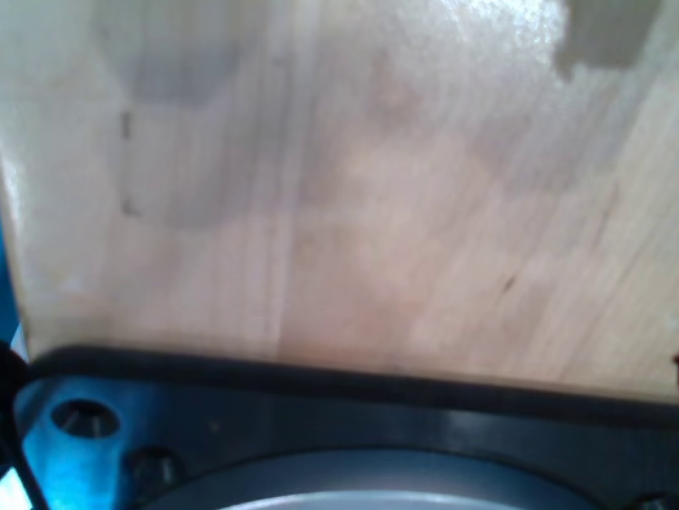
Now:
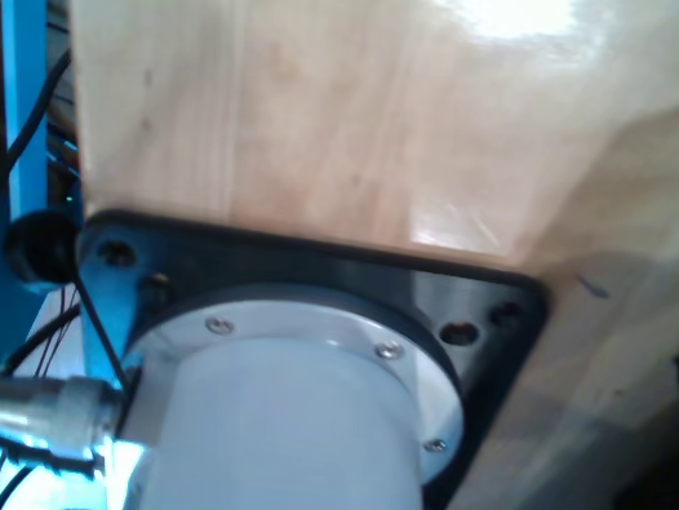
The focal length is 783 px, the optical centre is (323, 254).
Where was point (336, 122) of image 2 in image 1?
[484, 189]
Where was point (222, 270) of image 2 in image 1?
[266, 433]
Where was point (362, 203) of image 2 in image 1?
[512, 320]
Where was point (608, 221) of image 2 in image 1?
out of view
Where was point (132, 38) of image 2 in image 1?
[92, 50]
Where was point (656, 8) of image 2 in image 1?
out of view
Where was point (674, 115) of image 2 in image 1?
out of view
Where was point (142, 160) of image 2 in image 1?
[123, 268]
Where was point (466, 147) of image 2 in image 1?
out of view
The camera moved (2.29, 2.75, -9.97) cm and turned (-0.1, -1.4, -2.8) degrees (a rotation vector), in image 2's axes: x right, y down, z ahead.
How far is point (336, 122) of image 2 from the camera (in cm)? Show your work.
Match in image 1: (484, 189)
Lens distortion: small
Corrected for the turn = (484, 189) rotated by (0.1, 1.4, 2.8) degrees = (507, 196)
Disparity in x = 507 - 336 = 171 px
Pixels from centre = 507 - 323 = 184 px
Depth = (focal length · move right - pixels from centre · move ahead) / disparity = (783 · 2.29 - 184 · (-9.97)) / 171 = (1793.07 - (-1834.48)) / 171 = 3627.55 / 171 = 21.2 cm
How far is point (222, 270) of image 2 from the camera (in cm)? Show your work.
Match in image 1: (266, 433)
Lens distortion: small
Corrected for the turn = (266, 433) rotated by (0.1, 1.4, 2.8) degrees = (277, 429)
Disparity in y = 429 - 270 = 159 px
Pixels from centre = 429 - 254 = 175 px
Depth = (focal length · move down - pixels from centre · move ahead) / disparity = (783 · 2.75 - 175 · (-9.97)) / 159 = (2153.25 - (-1744.75)) / 159 = 3898 / 159 = 24.5 cm
